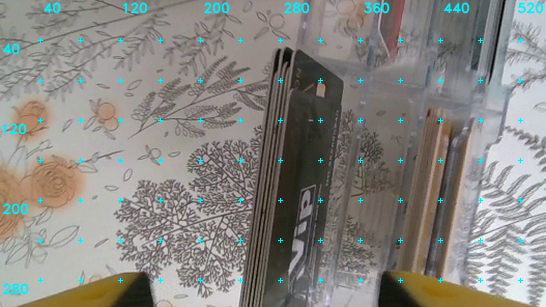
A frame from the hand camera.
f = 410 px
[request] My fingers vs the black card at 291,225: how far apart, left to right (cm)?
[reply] right by 0.8
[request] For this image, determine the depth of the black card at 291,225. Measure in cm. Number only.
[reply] 11.3
